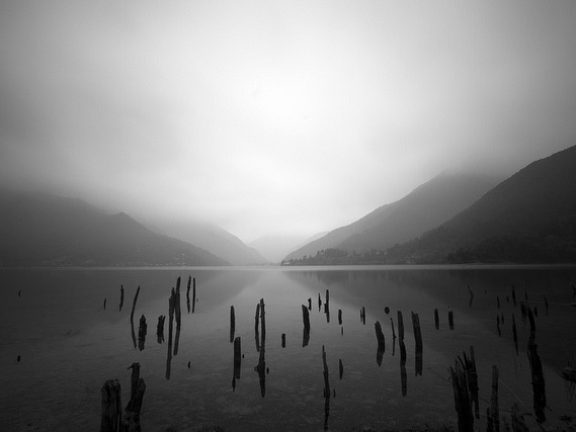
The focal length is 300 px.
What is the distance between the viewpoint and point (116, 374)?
17650 millimetres

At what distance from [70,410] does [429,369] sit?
1867cm

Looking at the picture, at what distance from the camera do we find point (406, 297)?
5019 cm

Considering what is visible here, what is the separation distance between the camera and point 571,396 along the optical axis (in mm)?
13689

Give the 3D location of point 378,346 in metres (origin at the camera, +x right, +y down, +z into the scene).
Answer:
(6.88, 10.03, 22.62)

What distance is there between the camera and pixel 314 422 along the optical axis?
11896mm

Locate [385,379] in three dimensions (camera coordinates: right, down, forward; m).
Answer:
(5.39, 9.13, 16.41)

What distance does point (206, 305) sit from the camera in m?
47.3

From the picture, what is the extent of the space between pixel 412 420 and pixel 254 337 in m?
17.5

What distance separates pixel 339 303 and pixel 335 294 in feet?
35.6

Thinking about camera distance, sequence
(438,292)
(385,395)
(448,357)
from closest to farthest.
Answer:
(385,395)
(448,357)
(438,292)

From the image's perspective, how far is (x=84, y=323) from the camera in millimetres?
32490

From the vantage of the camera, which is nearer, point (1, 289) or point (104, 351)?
point (104, 351)

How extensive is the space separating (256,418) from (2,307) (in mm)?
50064

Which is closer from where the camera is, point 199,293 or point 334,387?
point 334,387

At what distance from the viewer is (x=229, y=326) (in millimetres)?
31511

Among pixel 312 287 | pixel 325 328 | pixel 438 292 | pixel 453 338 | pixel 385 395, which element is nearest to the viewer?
pixel 385 395

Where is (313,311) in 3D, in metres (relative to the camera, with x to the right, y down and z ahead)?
(3.52, 13.30, 41.09)

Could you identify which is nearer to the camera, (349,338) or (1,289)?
(349,338)

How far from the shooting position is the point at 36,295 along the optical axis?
56.7m

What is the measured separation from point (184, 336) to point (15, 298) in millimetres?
44578

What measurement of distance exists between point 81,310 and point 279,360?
34.7 metres

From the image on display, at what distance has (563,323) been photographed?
95.2 feet
